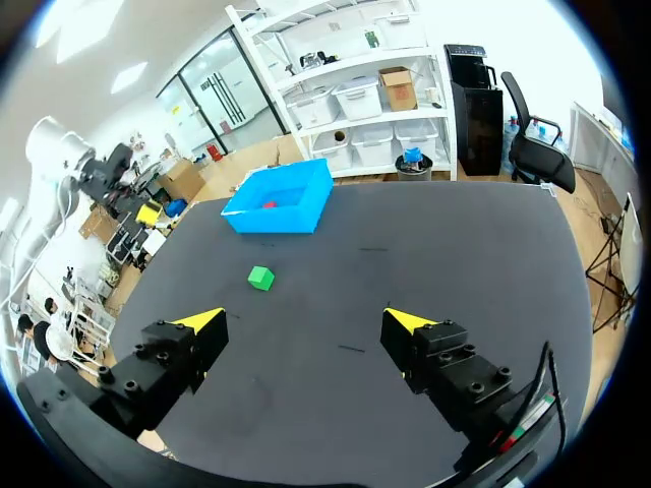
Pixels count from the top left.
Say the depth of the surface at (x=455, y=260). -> 0.9 feet.
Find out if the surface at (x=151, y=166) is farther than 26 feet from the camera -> No.
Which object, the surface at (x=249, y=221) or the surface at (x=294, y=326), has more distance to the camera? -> The surface at (x=249, y=221).
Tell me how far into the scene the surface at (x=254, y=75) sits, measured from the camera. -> 8.8 feet.
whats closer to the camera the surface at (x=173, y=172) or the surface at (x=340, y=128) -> The surface at (x=340, y=128).
